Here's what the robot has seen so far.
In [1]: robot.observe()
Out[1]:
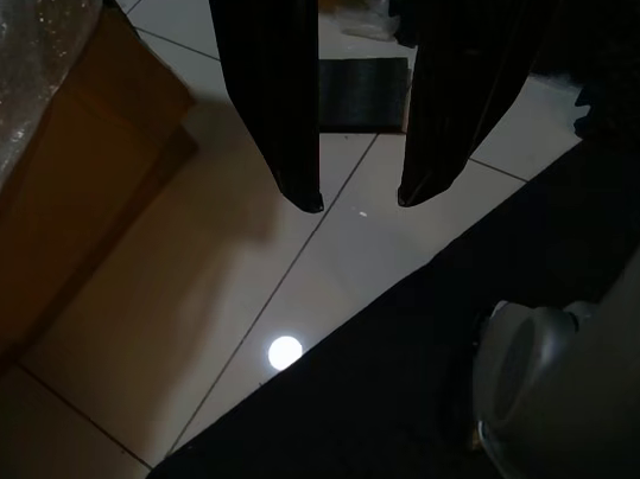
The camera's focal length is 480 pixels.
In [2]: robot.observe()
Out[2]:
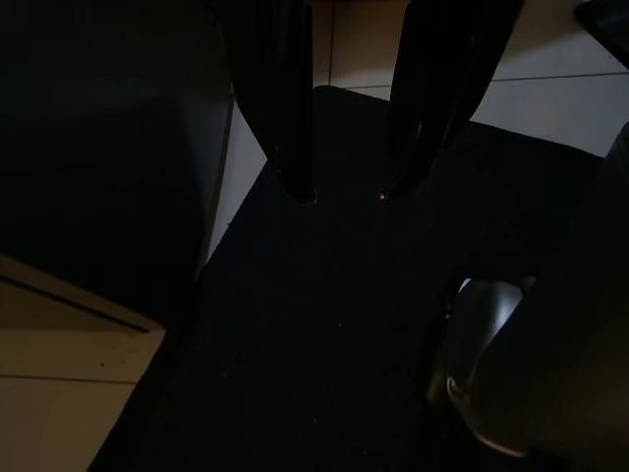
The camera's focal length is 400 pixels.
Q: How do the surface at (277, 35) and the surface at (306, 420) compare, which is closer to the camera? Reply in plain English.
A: In the depth comparison of the surface at (277, 35) and the surface at (306, 420), the closer one is the surface at (277, 35).
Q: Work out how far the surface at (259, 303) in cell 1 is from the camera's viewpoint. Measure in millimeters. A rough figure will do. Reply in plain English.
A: Looking through the camera, the surface at (259, 303) in cell 1 is about 681 millimeters away.
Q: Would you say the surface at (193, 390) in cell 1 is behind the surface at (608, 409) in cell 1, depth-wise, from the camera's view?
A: yes
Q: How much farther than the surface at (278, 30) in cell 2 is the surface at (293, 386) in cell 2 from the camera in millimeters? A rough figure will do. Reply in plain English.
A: The additional distance from the camera to the surface at (293, 386) in cell 2, beyond the surface at (278, 30) in cell 2, is 428 millimeters.
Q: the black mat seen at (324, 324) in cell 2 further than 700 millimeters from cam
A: no
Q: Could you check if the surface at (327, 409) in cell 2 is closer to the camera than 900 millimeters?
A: yes
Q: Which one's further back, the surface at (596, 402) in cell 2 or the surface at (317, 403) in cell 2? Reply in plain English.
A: Ranking the surface at (596, 402) in cell 2 and the surface at (317, 403) in cell 2 by depth, the farther comes out as the surface at (317, 403) in cell 2.
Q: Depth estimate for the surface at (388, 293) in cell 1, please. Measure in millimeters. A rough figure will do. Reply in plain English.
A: The picture puts the surface at (388, 293) in cell 1 at a depth of 640 millimeters.
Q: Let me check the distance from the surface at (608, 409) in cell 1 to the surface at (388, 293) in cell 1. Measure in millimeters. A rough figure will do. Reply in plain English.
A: The surface at (608, 409) in cell 1 and the surface at (388, 293) in cell 1 are 499 millimeters apart.
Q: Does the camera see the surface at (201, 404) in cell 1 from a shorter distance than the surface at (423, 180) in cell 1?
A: no
